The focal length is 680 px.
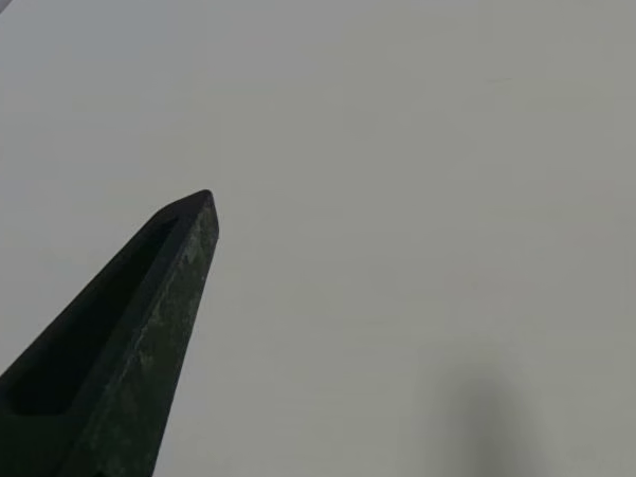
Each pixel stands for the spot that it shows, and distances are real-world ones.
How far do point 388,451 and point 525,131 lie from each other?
0.151m

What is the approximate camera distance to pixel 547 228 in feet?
0.780

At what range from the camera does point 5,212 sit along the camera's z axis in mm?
292

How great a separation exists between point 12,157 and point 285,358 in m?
0.174

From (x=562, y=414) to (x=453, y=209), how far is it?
9.0 centimetres

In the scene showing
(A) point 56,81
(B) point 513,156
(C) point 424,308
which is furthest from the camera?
(A) point 56,81

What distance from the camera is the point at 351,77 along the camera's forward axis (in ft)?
1.060

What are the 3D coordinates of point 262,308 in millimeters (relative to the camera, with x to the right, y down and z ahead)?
(-18, 23, 234)

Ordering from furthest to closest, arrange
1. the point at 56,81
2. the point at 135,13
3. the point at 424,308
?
the point at 135,13
the point at 56,81
the point at 424,308

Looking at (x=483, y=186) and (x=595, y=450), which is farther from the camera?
(x=483, y=186)

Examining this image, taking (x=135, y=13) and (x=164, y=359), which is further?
(x=135, y=13)

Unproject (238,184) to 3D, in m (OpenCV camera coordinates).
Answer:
(-0.031, -0.022, 0.281)

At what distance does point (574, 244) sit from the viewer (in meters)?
0.230

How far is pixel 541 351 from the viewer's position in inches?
7.99

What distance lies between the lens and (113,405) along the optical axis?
0.083m

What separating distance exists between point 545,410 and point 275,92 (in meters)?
0.197

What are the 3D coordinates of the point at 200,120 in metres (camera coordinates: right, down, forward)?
(-0.052, -0.053, 0.317)

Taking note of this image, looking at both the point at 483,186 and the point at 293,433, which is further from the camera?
the point at 483,186

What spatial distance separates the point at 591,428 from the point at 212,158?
18.7 cm

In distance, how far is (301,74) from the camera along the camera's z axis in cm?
33.2

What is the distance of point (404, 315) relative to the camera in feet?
0.727

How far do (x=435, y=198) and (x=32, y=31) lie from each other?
269mm

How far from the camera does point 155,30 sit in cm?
38.3
